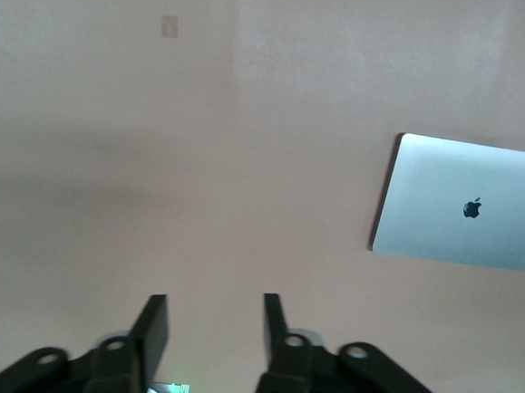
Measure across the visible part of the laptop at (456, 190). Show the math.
True span ≈ 21.0 cm
Opposite edges: (447, 260), (463, 142)
Span in pixels = √((463 - 447)² + (260 - 142)²) = 119 px
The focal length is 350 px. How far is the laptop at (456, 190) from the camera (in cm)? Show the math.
Depth = focal length · true span / span in pixels = 350 · 21.0 / 119 = 61.8 cm
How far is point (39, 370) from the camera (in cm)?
10.1
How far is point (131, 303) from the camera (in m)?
0.628
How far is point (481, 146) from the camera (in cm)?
56.7
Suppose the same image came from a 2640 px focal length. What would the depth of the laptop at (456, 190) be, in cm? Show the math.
Depth = focal length · true span / span in pixels = 2640 · 21.0 / 119 = 465.9 cm
